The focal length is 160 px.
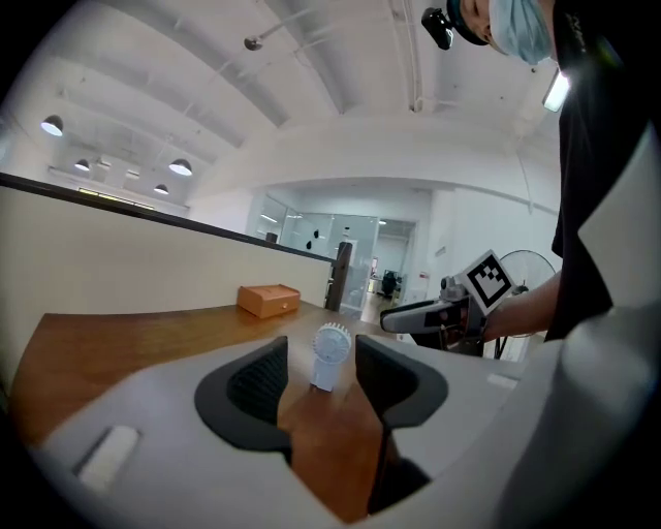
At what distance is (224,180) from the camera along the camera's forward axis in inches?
137.96

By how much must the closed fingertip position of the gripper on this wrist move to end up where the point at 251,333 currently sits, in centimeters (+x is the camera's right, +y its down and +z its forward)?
(-22.6, 15.3, 29.0)

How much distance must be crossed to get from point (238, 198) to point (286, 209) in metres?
1.513

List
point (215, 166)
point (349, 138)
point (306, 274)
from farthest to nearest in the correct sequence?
point (215, 166)
point (349, 138)
point (306, 274)

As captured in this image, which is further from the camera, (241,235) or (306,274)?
(306,274)

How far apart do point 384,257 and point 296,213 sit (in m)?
2.987

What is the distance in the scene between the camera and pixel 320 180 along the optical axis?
2.320 metres

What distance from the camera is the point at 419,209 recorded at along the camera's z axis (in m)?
3.223

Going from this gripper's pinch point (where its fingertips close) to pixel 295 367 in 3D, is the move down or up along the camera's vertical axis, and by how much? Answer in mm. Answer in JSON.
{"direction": "down", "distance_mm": 184}

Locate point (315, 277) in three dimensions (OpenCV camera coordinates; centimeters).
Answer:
(-8.9, 11.7, 114.6)

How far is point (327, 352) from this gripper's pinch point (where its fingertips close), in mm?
183

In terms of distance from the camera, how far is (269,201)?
3956 millimetres

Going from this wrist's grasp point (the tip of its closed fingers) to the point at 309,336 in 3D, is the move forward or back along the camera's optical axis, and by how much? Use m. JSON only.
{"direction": "forward", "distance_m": 0.360}

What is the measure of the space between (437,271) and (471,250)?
702 millimetres

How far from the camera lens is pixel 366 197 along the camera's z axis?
12.276ft

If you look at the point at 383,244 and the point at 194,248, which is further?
the point at 383,244

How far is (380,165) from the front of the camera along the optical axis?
1.874 meters

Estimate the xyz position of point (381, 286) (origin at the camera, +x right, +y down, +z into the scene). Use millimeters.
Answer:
(1591, 739, 4411)

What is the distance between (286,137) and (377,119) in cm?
189.2

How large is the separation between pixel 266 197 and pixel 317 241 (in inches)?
72.96

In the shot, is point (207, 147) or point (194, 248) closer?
point (194, 248)

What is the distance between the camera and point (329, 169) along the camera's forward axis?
2.208 m

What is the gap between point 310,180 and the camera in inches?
93.95

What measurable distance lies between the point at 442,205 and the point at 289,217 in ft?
12.834

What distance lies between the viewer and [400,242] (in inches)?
164.58

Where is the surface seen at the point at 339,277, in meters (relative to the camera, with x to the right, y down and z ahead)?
(0.144, 0.194, 1.897)

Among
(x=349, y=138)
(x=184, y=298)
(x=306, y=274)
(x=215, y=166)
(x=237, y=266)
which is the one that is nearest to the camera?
(x=184, y=298)
